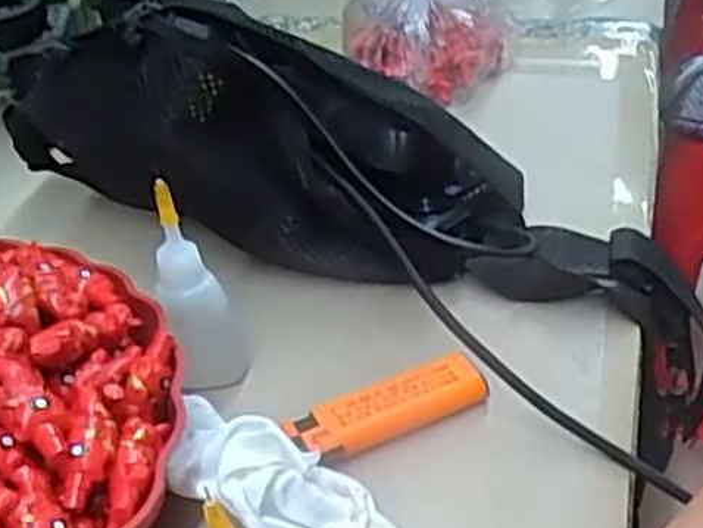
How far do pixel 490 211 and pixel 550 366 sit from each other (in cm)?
9.1

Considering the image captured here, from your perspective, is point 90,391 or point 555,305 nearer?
point 90,391

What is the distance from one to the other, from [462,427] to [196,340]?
11.3cm

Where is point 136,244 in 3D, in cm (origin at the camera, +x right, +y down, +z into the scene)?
(-12.1, -1.0, 55.1)

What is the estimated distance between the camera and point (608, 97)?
597mm

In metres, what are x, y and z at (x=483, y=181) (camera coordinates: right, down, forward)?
(0.064, -0.040, 0.456)

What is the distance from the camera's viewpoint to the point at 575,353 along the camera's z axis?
396 mm

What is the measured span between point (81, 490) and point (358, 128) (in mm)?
222

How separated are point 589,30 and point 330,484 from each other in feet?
1.54

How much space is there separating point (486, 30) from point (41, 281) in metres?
0.35

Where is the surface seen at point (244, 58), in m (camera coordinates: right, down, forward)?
(-0.047, -0.092, 0.437)

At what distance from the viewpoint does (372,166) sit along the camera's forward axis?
446 millimetres

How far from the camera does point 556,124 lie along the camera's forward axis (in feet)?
1.89

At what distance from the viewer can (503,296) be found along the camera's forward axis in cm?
42.7

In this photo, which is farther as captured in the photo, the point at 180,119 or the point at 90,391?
the point at 180,119

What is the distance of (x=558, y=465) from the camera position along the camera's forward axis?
35.1 cm

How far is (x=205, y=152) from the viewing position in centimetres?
43.3

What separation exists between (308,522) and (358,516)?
1.7 centimetres

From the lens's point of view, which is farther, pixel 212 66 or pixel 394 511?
pixel 212 66

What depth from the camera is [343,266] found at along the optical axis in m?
0.45

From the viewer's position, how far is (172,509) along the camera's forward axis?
1.109 feet
